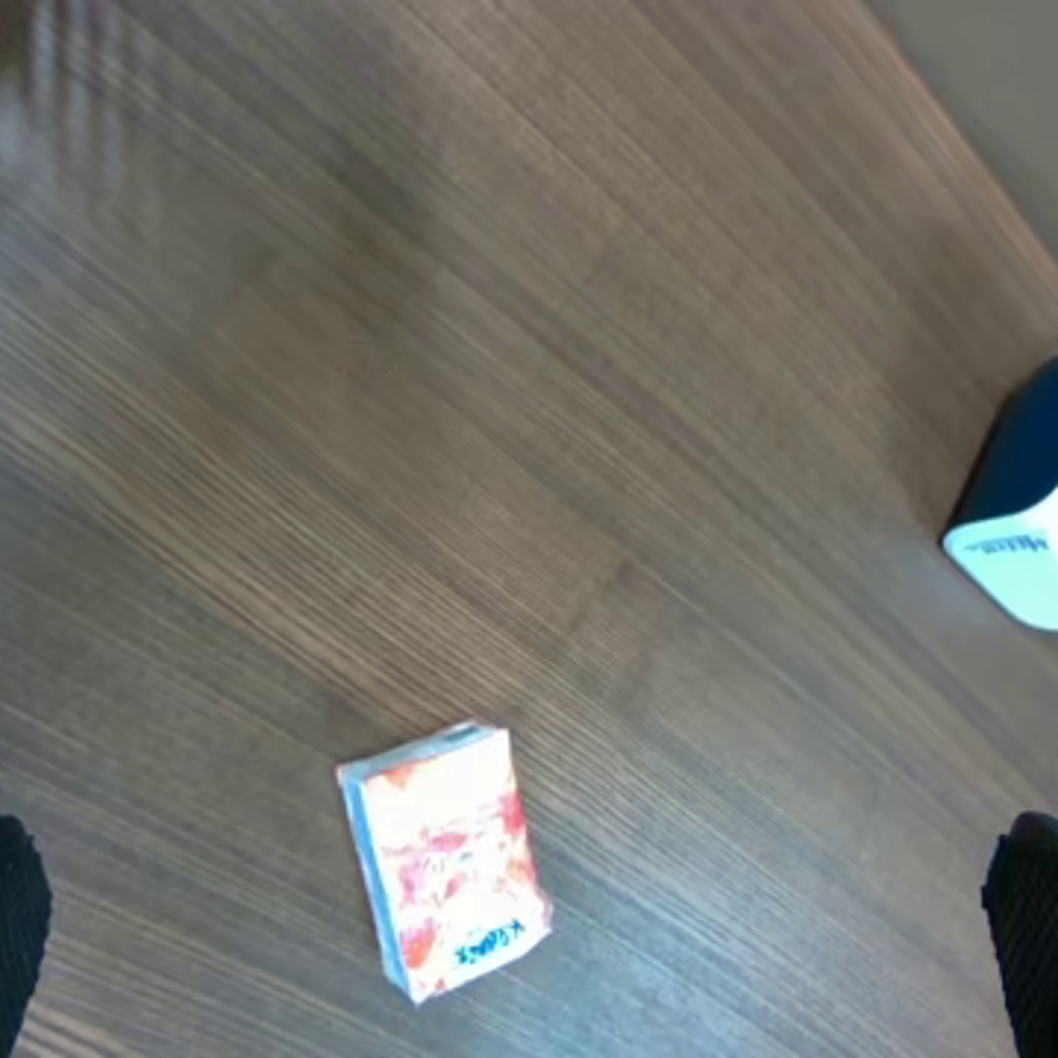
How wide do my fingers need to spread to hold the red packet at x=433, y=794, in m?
The real-world width of the red packet at x=433, y=794 is close to 0.053 metres.
